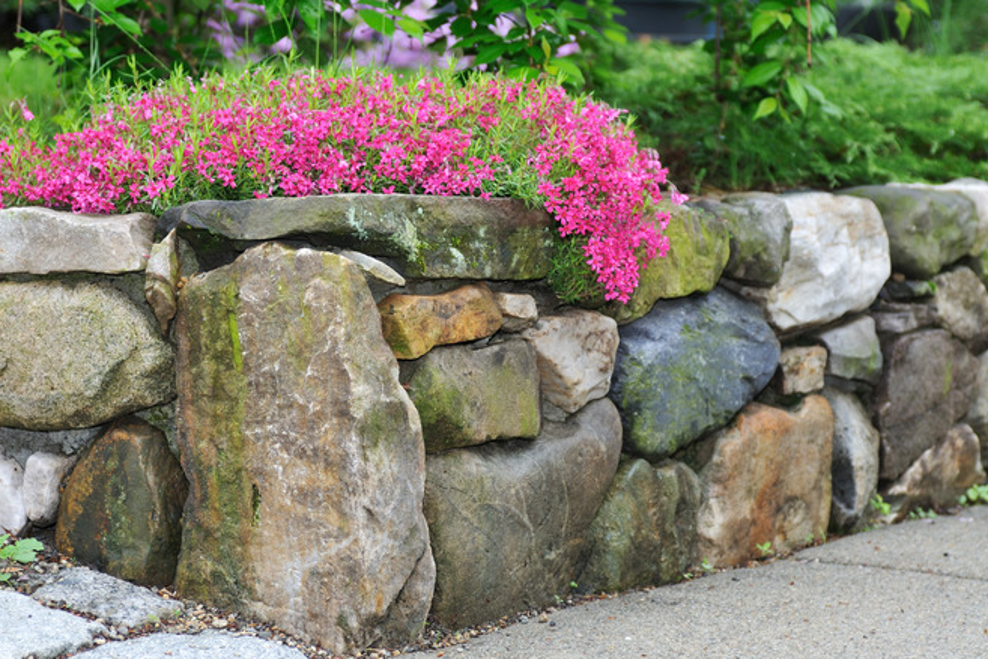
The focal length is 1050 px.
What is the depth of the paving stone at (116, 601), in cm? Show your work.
Opposite edges: (54, 577), (174, 616)
Actual size: about 32.7 cm
Size in pixels = sqrt((174 - 54)^2 + (616 - 577)^2) = 126 px
Depth = focal length * actual size / size in pixels = 1050 * 32.7 / 126 = 272.5 cm
